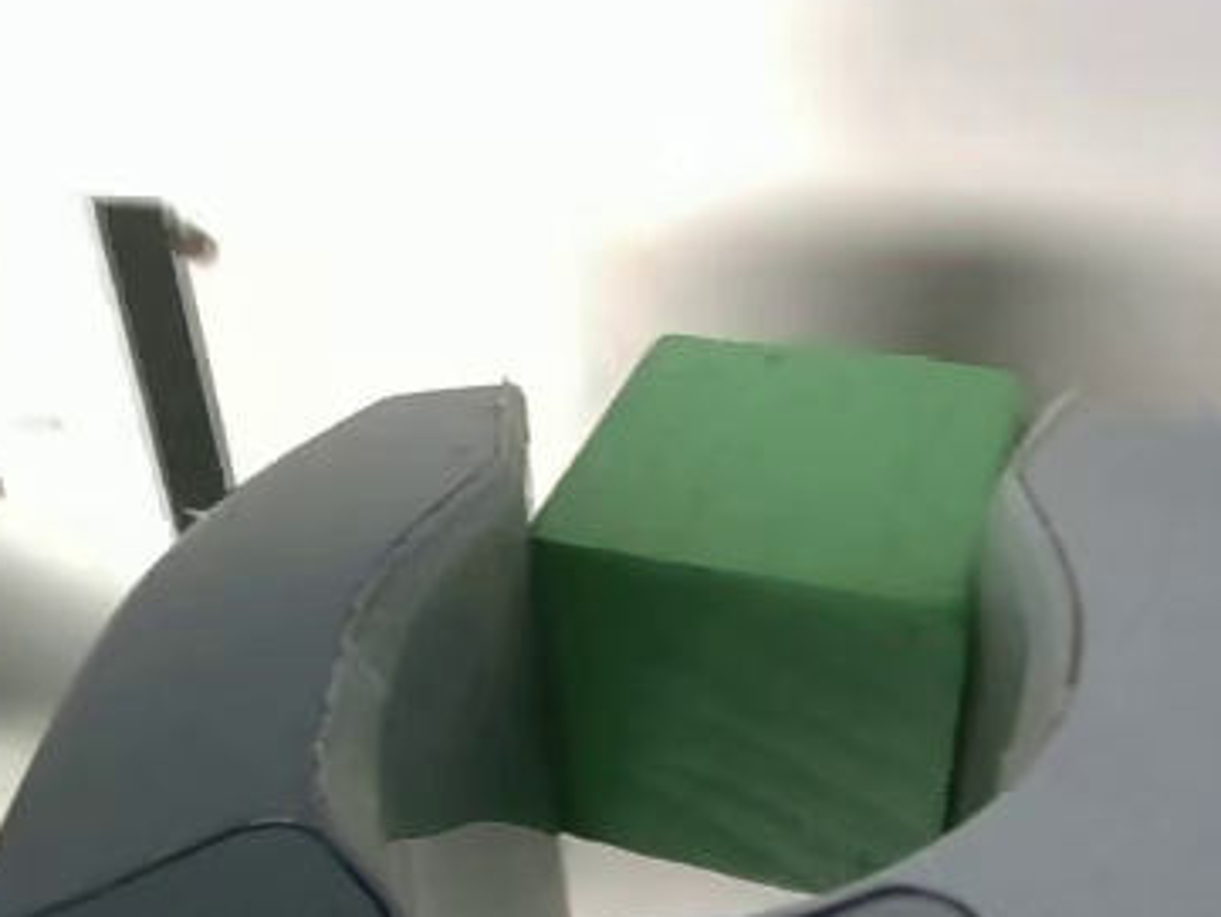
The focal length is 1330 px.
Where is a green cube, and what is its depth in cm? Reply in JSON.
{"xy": [762, 536], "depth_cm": 10.9}
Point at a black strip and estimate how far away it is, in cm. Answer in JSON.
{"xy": [153, 292], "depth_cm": 29.6}
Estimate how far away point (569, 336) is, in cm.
27.5
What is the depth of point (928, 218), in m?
0.243
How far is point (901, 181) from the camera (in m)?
0.241
